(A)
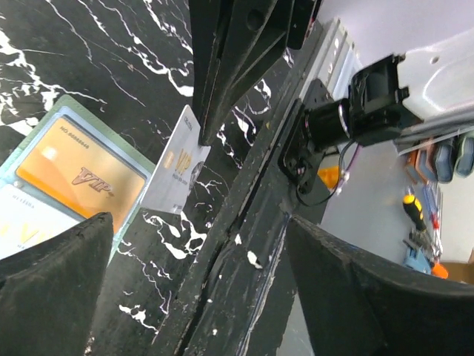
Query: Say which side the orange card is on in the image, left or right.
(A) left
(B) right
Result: (A) left
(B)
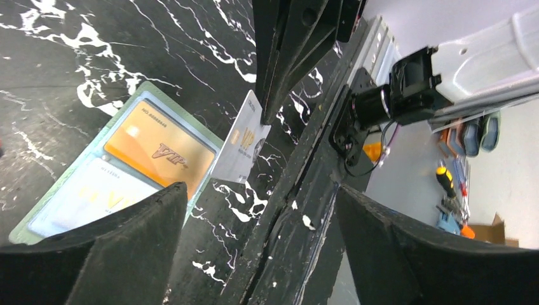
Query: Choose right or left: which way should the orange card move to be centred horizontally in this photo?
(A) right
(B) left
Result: (A) right
